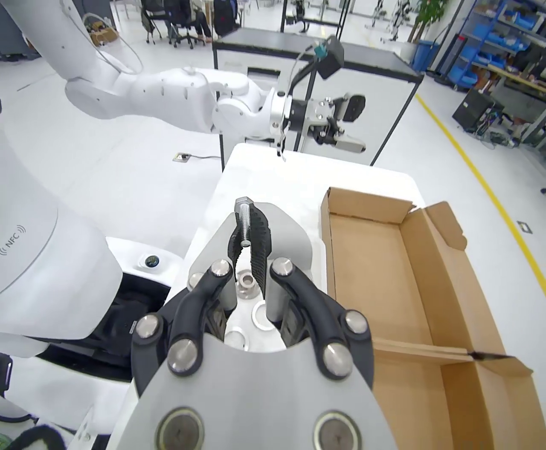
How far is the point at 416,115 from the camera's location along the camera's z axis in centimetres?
256.9

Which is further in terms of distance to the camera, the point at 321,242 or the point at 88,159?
the point at 88,159

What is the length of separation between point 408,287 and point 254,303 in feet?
1.06

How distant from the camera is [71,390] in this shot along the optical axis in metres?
0.48

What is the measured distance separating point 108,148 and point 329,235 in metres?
1.94

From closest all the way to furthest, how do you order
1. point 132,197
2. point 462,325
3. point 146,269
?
1. point 462,325
2. point 146,269
3. point 132,197

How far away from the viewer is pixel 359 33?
4160 millimetres

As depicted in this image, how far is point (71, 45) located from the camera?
0.32 meters

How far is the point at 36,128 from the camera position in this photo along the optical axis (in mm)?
1776

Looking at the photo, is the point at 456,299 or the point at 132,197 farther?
the point at 132,197

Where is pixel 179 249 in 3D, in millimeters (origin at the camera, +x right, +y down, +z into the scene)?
(-464, 172, 1141)

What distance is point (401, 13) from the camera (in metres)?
3.84

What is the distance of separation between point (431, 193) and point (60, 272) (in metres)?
2.23

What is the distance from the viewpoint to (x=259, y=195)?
535 millimetres

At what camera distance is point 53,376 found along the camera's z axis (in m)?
0.49

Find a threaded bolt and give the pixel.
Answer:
(244, 219)

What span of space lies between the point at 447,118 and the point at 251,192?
356.2 centimetres

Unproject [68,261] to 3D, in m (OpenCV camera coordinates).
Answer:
(-0.279, 0.063, 0.288)
